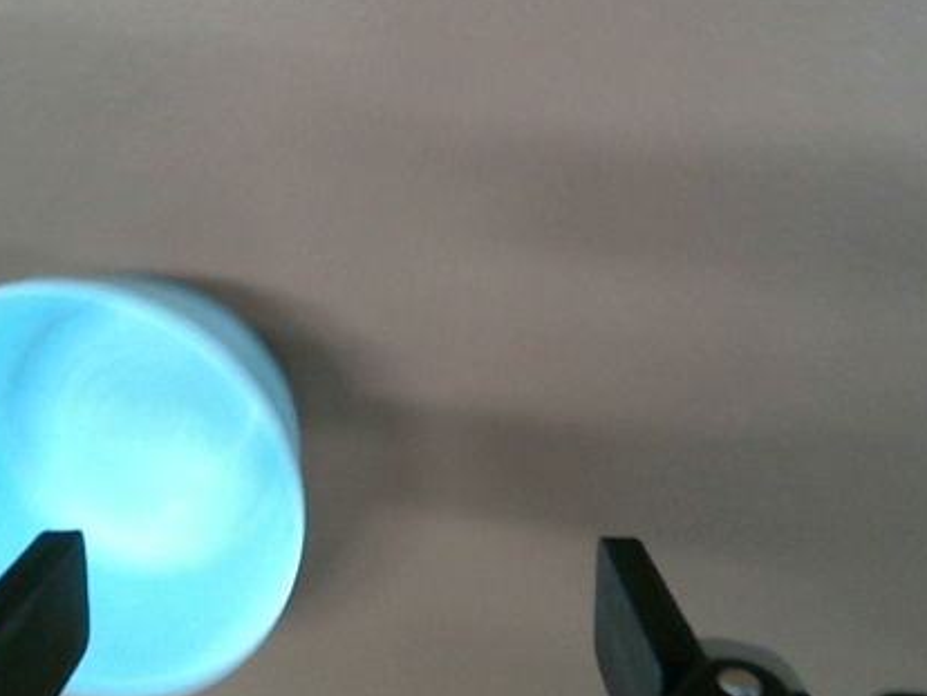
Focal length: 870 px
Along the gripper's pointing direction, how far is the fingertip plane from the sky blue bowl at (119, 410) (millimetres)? 92 millimetres
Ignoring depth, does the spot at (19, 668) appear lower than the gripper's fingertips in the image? yes
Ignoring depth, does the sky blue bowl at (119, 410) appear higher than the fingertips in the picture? yes
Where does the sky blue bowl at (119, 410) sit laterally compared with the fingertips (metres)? 0.073 metres to the left
